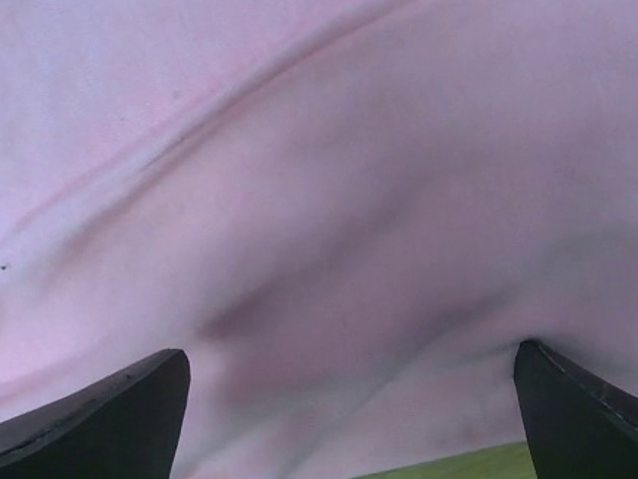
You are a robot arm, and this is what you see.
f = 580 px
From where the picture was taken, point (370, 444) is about 0.16 metres away.
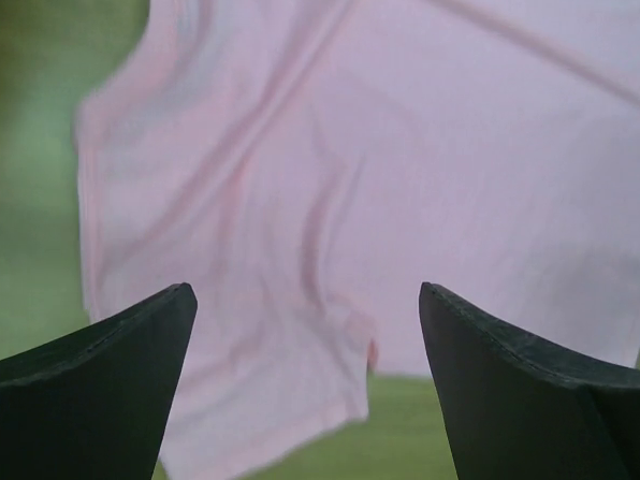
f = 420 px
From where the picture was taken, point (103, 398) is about 0.09 metres away.
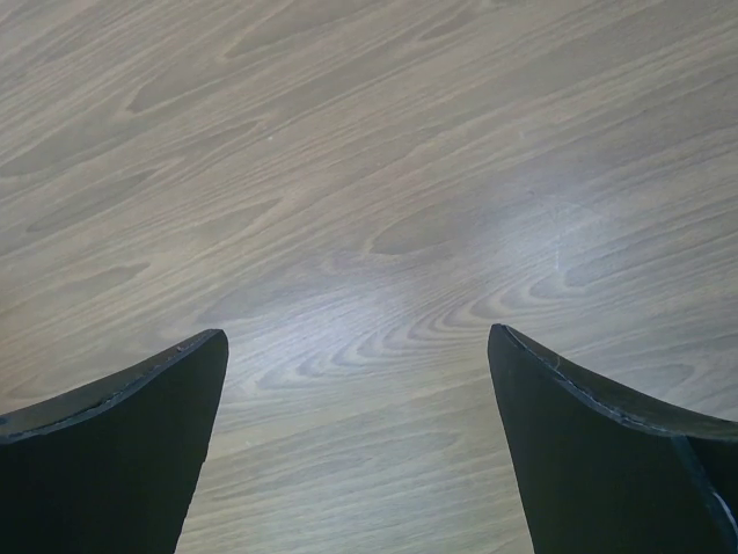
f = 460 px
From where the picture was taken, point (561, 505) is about 0.09 metres away.
